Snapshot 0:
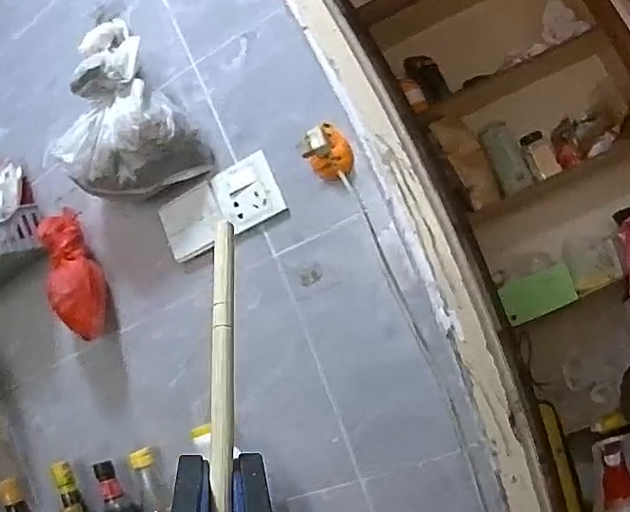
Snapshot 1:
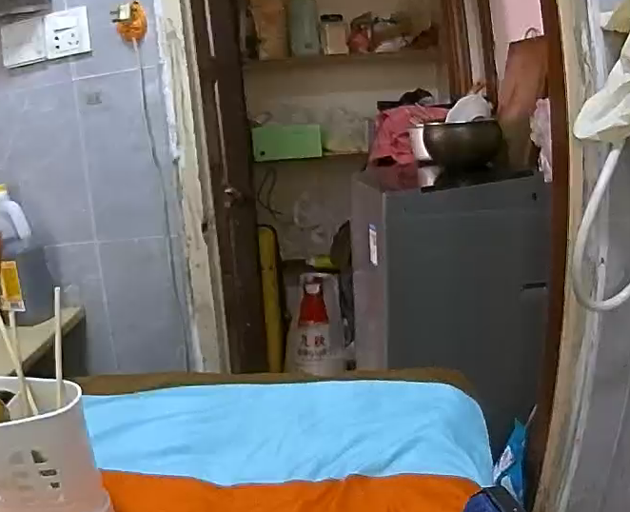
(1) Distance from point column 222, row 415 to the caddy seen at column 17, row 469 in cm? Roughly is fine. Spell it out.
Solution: Twenty-five centimetres.
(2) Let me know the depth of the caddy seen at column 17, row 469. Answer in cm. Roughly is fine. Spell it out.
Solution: Thirty-nine centimetres.
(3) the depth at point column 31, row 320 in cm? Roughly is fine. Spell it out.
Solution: Ninety-four centimetres.
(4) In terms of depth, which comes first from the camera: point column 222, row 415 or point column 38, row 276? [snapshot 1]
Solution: Point column 222, row 415.
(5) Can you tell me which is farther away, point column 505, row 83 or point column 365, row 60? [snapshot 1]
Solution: Point column 365, row 60.
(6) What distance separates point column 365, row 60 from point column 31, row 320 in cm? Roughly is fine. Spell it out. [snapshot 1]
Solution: One hundred seventy-three centimetres.
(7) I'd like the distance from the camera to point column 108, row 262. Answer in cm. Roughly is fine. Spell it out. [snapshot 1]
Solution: One hundred two centimetres.
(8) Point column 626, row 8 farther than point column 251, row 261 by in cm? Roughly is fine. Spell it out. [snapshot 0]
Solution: Eighty-nine centimetres.
